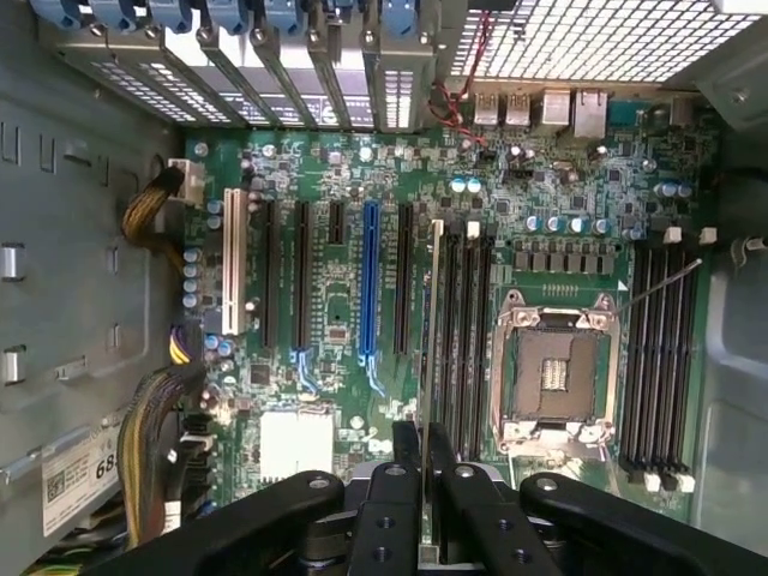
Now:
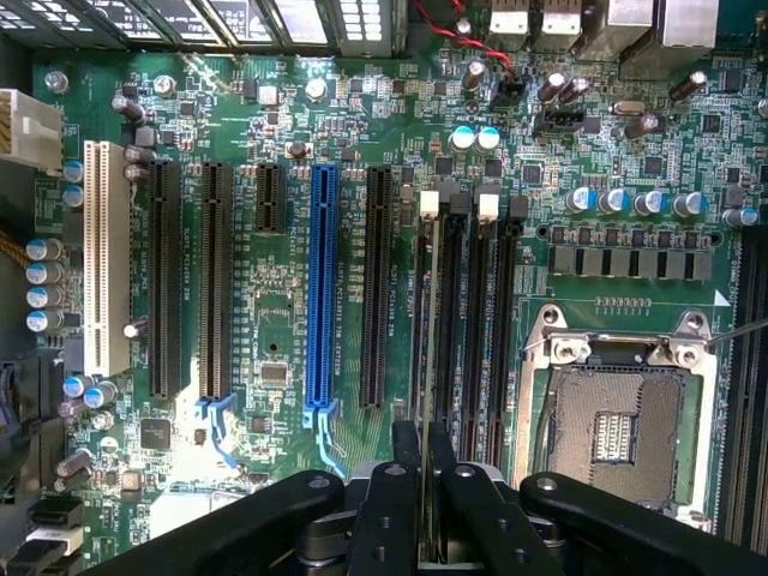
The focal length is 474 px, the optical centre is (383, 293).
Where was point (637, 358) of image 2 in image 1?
[569, 323]
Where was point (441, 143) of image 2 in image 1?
[444, 187]
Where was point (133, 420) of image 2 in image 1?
[246, 365]
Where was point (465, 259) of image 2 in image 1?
[459, 261]
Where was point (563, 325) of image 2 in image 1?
[522, 303]
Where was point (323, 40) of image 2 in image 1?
[370, 122]
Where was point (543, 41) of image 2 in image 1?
[507, 126]
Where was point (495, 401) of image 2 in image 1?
[478, 351]
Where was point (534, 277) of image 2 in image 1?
[503, 272]
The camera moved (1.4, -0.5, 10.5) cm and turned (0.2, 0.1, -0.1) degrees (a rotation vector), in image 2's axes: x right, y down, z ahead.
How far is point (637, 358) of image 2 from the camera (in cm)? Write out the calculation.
Match in image 1: (569, 323)
Lens distortion: small
Without the rotation = (569, 323) rotated by (-0.2, -0.1, 0.1) degrees = (568, 325)
Disparity in x = 568 − 637 = -69 px
Pixels from centre = 568 − 383 = 185 px
Depth = (focal length × move right − pixels from centre × move ahead) / disparity = (474 × 1.4 − 185 × 10.5) / (-69) = (663.6 − 1942.5) / (-69) = -1278.9 / (-69) = 18.5 cm
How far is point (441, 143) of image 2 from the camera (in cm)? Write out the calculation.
Match in image 1: (444, 187)
Lens distortion: small
Without the rotation = (444, 187) rotated by (-0.2, -0.1, 0.1) degrees = (443, 189)
Disparity in y = 189 − 143 = 46 px
Pixels from centre = 189 − 293 = -104 px
Depth = (focal length × move down − pixels from centre × move ahead) / disparity = (474 × (-0.5) − (-104) × 10.5) / 46 = (-237 − (-1092)) / 46 = 855 / 46 = 18.6 cm
